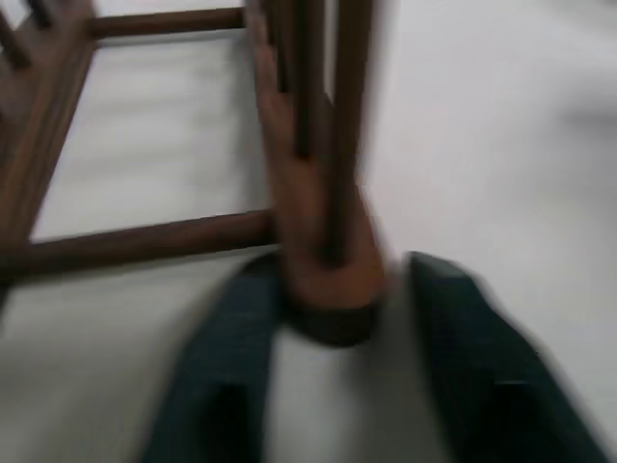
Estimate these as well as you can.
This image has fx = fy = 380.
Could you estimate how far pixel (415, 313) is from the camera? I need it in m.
Estimated at 0.094m.
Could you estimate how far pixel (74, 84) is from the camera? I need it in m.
Estimated at 0.179m.
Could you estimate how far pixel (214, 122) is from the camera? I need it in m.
Estimated at 0.151m.
